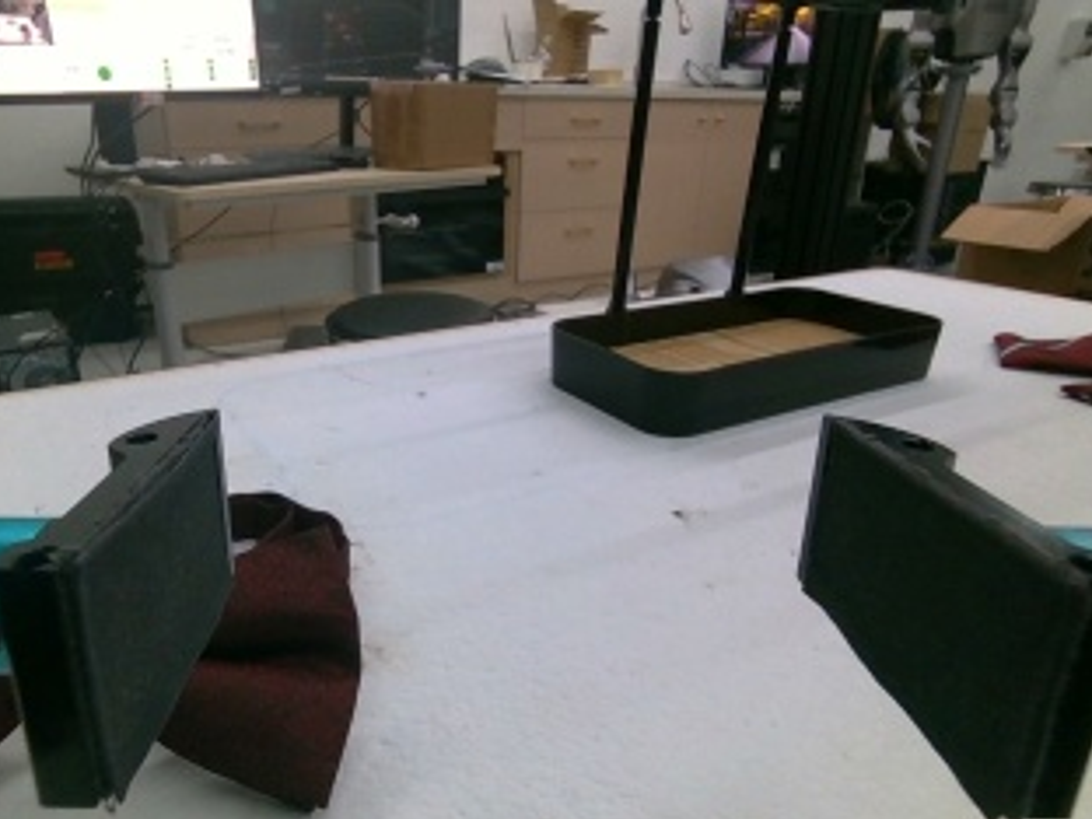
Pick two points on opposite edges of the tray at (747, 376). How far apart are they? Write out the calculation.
Physical size ~ 19.9 cm
Edges: (558, 386), (936, 333)
Apparent size = sqrt((936 - 558)**2 + (386 - 333)**2) = 382 px
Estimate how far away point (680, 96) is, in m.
3.05
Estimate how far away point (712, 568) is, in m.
0.24
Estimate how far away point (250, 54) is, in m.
1.67
